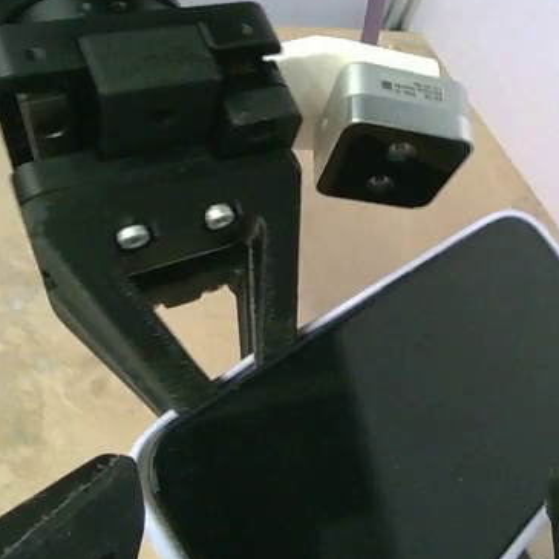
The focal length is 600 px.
(1) how far to the phone near [345, 503] from gripper tips in each direction
Measure in cm. Round it. Digits only. Use signs: + is left and down and forward.
Solution: +0, +3, +3
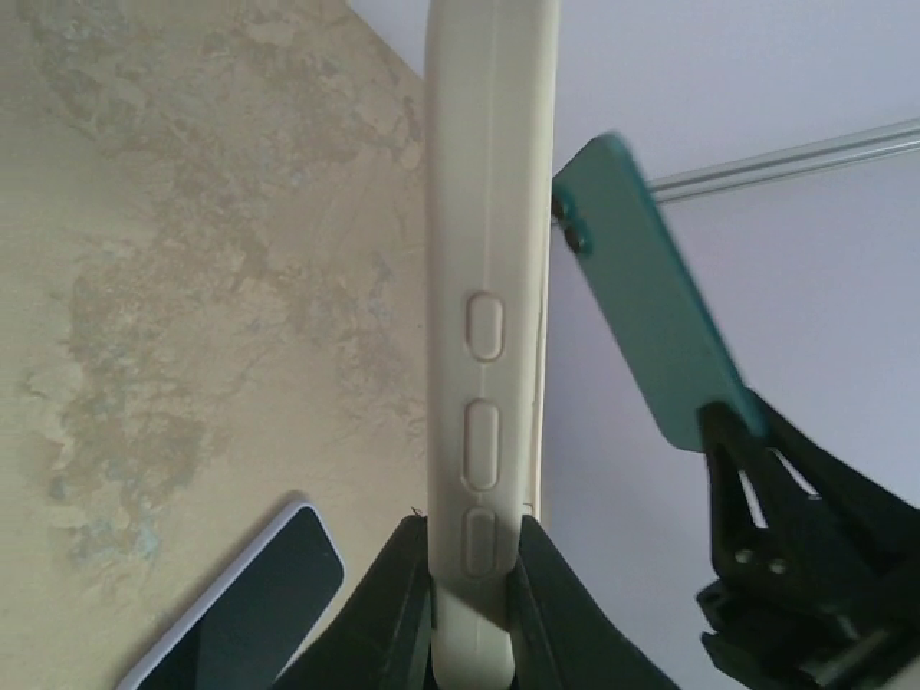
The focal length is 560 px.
(2) how far to the cream-white soft plastic phone case near [490, 63] from gripper tips in each direction
Measure in cm. Round it. Digits only. Count left and down and forward as positive.
Solution: +0, -7, -2
